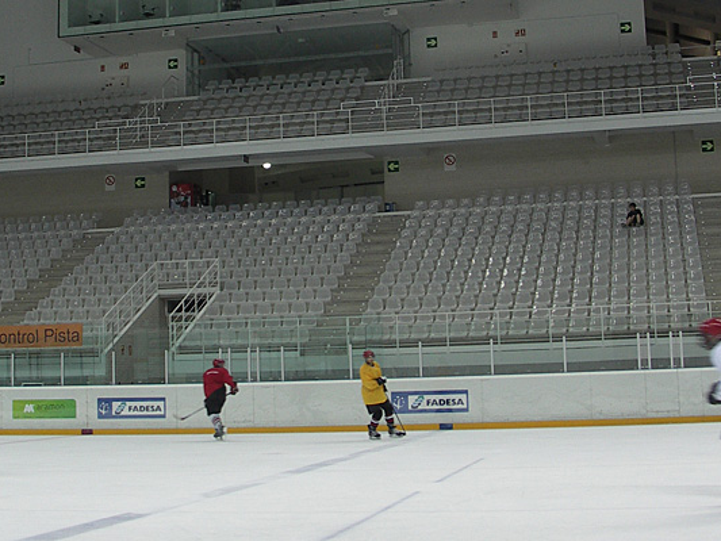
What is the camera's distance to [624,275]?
2259 cm

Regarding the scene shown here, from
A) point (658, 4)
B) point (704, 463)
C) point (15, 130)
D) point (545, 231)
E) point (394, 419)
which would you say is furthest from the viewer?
point (658, 4)

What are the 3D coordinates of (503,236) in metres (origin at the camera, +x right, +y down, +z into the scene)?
(3.31, -0.80, 25.86)

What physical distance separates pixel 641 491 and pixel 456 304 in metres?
13.4

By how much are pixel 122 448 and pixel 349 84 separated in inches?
737

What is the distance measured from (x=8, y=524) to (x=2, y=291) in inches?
803

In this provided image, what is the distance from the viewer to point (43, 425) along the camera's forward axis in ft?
62.5

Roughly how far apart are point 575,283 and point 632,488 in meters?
14.2

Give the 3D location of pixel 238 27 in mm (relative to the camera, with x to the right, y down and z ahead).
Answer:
(-3496, -6950, 31546)

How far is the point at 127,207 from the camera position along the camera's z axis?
3229cm

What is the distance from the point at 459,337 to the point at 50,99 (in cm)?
2002

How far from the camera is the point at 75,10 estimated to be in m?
31.3

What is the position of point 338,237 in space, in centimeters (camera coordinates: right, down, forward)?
(-54, -81, 2710)

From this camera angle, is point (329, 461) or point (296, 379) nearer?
point (329, 461)

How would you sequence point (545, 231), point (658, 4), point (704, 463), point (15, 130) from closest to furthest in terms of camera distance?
point (704, 463)
point (545, 231)
point (15, 130)
point (658, 4)

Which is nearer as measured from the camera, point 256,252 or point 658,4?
point 256,252

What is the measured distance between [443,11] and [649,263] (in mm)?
11241

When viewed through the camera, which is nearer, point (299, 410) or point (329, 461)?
point (329, 461)

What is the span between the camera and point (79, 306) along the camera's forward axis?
2449 cm

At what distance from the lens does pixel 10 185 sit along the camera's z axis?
108 ft

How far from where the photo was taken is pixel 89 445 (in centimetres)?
1572

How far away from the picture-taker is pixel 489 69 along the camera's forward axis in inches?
1240

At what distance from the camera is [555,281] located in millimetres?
22669
